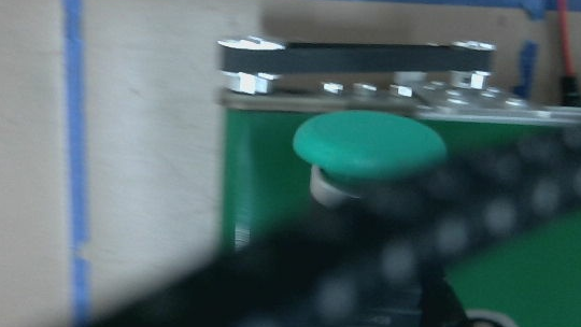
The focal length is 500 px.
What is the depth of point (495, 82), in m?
0.271
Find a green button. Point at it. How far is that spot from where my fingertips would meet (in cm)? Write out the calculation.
Where the fingertips would meet: at (349, 289), depth ≈ 16.0 cm
Green button: at (356, 145), depth ≈ 13.6 cm
Ahead = object depth - fingertip depth = 13.6 - 16.0 = -2.4 cm
Right of the fingertips ≈ 0.0 cm
Down from the fingertips ≈ -4.8 cm
Total distance = √(ahead² + right² + down²) = √((-2.4)² + 0.0² + (-4.8)²) = 5.4 cm
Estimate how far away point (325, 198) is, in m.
0.135
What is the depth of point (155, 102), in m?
0.268
